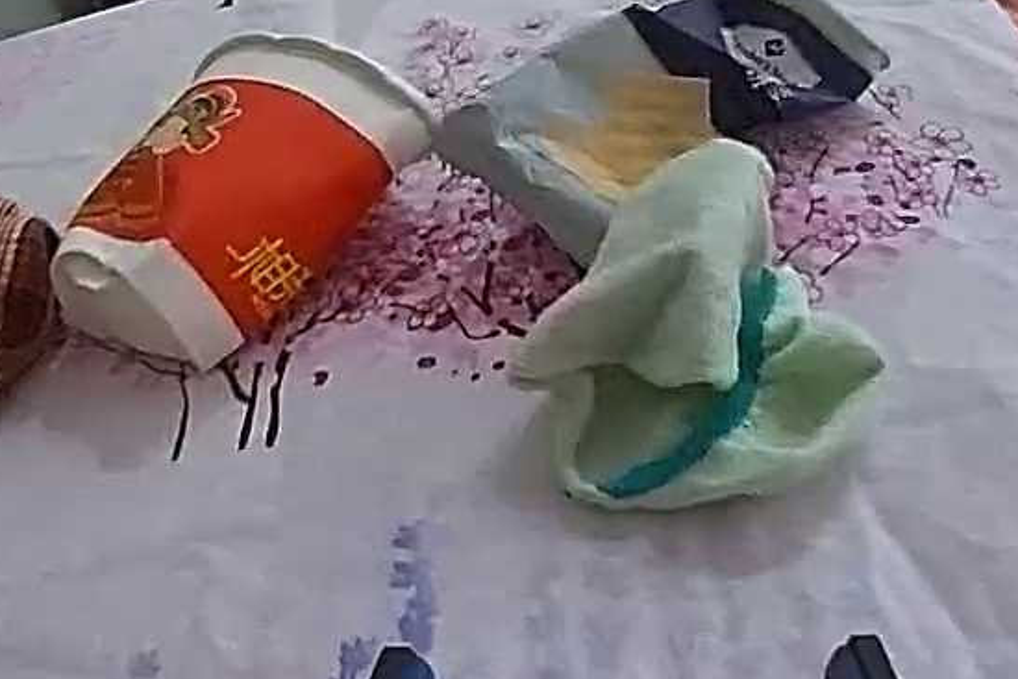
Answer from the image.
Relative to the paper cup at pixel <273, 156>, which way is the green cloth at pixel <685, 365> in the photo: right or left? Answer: right
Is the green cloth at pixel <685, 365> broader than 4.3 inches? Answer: no
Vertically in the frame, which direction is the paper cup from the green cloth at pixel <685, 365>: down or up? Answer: up
